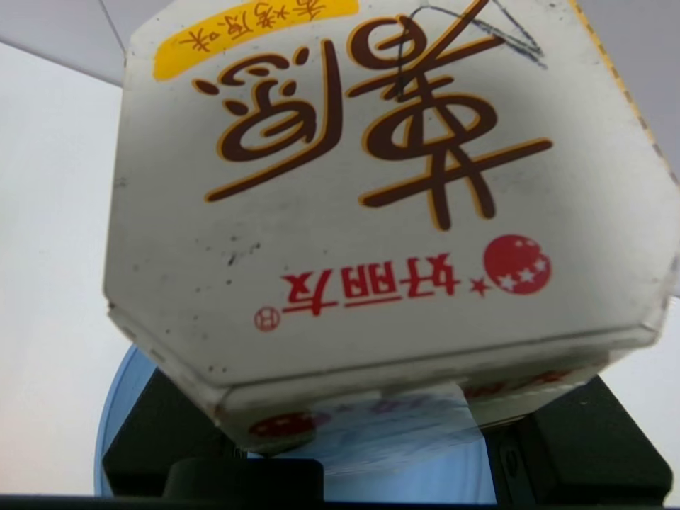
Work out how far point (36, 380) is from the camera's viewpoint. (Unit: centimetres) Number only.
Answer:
25.2
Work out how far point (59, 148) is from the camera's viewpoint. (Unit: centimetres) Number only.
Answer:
33.3
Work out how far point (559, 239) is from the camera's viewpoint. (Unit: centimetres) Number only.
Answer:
5.1
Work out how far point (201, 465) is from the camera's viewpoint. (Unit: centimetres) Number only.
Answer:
6.8
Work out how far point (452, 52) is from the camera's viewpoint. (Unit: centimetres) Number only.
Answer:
6.4
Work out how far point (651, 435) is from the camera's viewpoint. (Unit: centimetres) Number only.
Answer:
24.9
